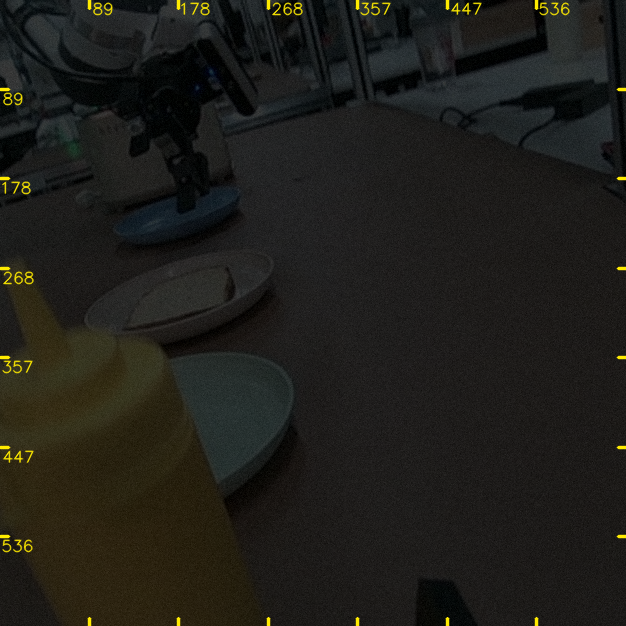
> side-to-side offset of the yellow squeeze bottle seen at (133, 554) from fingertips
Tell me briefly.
2.4 centimeters to the left or so.
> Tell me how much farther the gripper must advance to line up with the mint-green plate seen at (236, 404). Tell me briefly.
Still 34.2 centimeters.
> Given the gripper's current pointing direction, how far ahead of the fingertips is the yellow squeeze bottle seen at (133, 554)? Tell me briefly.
4.0 centimeters in the pointing direction.
